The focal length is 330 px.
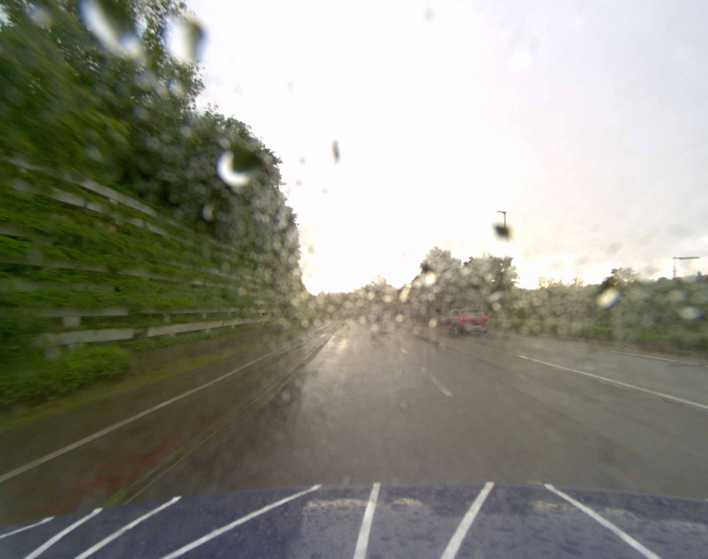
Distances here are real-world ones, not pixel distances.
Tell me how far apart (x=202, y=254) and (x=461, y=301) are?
27.9 m

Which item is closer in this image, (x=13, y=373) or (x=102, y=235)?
(x=13, y=373)

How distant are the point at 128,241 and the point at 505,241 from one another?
21420 mm

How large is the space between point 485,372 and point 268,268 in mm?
23169

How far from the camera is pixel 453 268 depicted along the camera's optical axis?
42208mm

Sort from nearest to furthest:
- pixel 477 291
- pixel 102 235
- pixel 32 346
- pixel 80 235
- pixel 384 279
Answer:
pixel 32 346
pixel 80 235
pixel 102 235
pixel 477 291
pixel 384 279

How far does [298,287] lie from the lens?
3826cm

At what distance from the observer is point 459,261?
41.1 m

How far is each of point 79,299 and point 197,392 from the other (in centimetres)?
353

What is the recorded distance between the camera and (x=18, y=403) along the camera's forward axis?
17.8 ft

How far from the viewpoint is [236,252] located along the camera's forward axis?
820 inches

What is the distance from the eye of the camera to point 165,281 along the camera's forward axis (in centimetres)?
1142

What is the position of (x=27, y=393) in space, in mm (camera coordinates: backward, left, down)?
(-5540, 5127, 1834)

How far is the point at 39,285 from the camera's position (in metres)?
7.39

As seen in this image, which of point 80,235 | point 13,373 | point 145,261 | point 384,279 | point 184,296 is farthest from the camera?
point 384,279

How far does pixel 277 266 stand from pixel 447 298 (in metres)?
19.3

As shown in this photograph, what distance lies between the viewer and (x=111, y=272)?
8.99 meters

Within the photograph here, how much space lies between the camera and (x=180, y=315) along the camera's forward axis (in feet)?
36.1

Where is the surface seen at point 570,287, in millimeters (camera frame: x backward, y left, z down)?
(-71726, -48915, 1868)

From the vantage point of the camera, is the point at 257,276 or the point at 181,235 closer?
the point at 181,235

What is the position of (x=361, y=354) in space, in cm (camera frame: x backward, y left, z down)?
(-1247, -37, 286)

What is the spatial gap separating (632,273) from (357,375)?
75.5 meters

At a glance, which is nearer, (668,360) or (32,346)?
(32,346)
